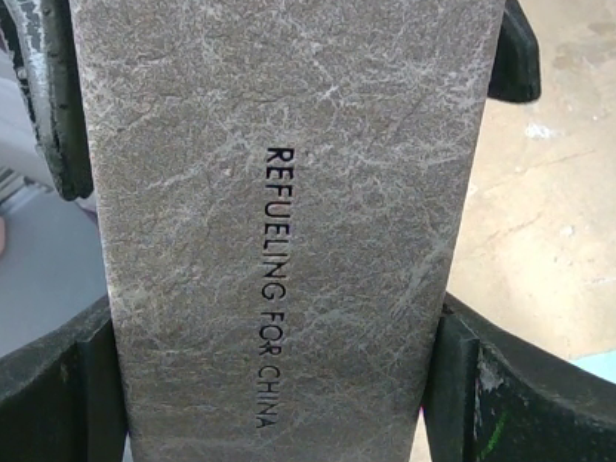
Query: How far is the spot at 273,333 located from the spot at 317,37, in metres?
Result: ~0.056 m
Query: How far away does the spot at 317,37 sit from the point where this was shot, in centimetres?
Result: ~9.0 cm
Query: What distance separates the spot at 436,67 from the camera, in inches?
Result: ~3.7 in
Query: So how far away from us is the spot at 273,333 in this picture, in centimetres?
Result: ~11.4 cm
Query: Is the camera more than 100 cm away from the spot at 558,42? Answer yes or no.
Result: no
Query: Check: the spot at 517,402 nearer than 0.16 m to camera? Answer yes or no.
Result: yes
